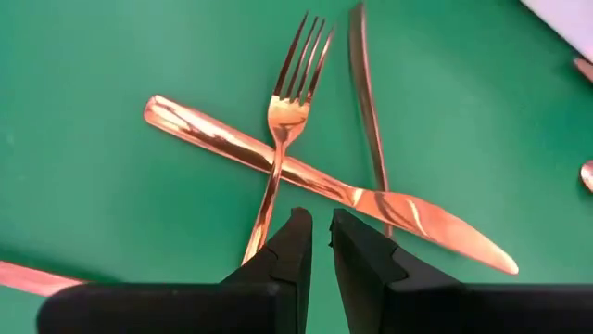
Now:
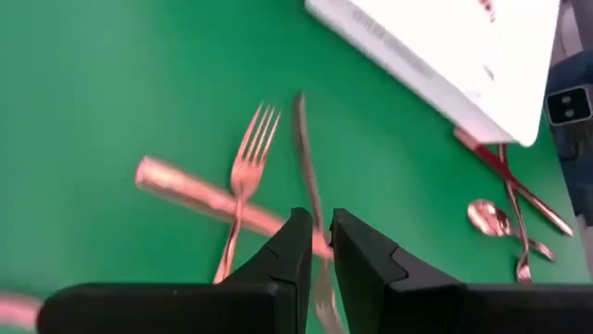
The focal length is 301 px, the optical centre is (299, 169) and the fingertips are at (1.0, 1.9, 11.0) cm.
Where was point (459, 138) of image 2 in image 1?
[581, 71]
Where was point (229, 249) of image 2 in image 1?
[267, 212]
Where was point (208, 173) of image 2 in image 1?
[240, 112]
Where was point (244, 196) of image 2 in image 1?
[283, 143]
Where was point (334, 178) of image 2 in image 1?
[403, 119]
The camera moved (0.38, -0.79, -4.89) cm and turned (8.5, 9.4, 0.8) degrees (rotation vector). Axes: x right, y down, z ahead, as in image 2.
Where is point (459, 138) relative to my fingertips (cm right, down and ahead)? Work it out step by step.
Same point in image 1: (581, 71)
Lens distortion: small
Without the rotation = (581, 71) rotated by (-8.5, -9.4, -0.8) degrees = (492, 124)
Parallax in x = 492 - 459 = 33 px
Pixels from centre = 492 - 299 = 193 px
Depth = (focal length * move right - pixels from centre * move ahead) / parallax = (301 * 0.38 - 193 * (-4.89)) / 33 = (114.38 - (-943.77)) / 33 = 1058.15 / 33 = 32.1 cm
Right of the camera: about 17.2 cm
Down from the camera: about -3.4 cm
From the fingertips = (right, down, depth) - fingertips = (17.2, -3.4, 32.1) - (1.0, 1.9, 11.0) = (16.2, -5.3, 21.1) cm
If I closed now, would that point be between the fingertips? no
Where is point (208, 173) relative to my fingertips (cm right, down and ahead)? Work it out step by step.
Same point in image 1: (240, 112)
Lens distortion: small
Without the rotation = (240, 112) rotated by (-8.5, -9.4, -0.8) degrees = (187, 157)
Parallax in x = 187 - 208 = -21 px
Pixels from centre = 187 - 299 = -112 px
Depth = (focal length * move right - pixels from centre * move ahead) / parallax = (301 * 0.38 - (-112) * (-4.89)) / (-21) = (114.38 - 547.68) / (-21) = -433.3 / (-21) = 20.6 cm
Right of the camera = (x - centre x) * depth / focal length = (208 - 299) * 20.6 / 301 = -6.2 cm
Down from the camera = (y - centre y) * depth / focal length = (173 - 169) * 20.6 / 301 = 0.3 cm
From the fingertips = (right, down, depth) - fingertips = (-6.2, 0.3, 20.6) - (1.0, 1.9, 11.0) = (-7.2, -1.6, 9.6) cm
If I closed now, would that point be between the fingertips? no
